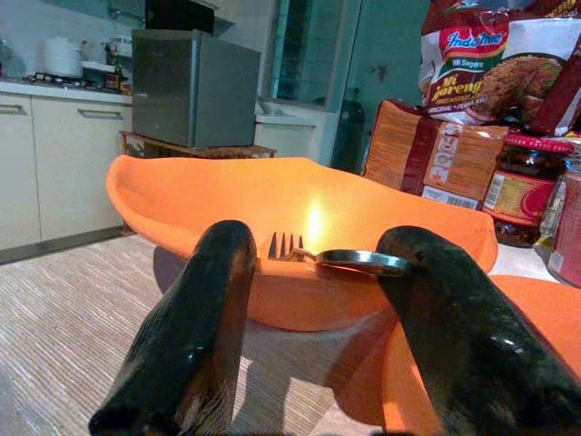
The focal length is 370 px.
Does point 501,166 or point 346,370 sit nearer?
point 346,370

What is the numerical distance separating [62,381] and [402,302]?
0.402ft

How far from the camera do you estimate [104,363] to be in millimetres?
141

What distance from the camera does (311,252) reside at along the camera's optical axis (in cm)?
24.5

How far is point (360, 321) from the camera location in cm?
19.0

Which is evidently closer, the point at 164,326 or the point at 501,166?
the point at 164,326

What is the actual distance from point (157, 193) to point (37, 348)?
0.297 feet

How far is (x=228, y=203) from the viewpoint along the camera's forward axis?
0.249m

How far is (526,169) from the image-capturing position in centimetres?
36.6

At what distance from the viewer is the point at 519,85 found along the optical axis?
1.322 ft

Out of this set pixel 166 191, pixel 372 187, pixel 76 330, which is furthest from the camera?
pixel 372 187

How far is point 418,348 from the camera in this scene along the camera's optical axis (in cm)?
8.3

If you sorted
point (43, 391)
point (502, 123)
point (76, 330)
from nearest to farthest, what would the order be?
1. point (43, 391)
2. point (76, 330)
3. point (502, 123)

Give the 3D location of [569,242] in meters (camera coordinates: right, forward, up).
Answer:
(0.232, 0.305, -0.027)

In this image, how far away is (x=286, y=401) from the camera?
13.7cm

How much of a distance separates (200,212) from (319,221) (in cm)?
8.5

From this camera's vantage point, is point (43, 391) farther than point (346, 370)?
No

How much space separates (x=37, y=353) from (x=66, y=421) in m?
0.037

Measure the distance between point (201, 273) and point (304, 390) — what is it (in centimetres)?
9.5

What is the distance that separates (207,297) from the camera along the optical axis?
0.066 m

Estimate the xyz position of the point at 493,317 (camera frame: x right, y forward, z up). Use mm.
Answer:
(34, 62, -18)

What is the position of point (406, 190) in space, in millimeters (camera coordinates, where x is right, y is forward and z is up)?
(156, 493, 28)

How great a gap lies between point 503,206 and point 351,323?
0.919 feet
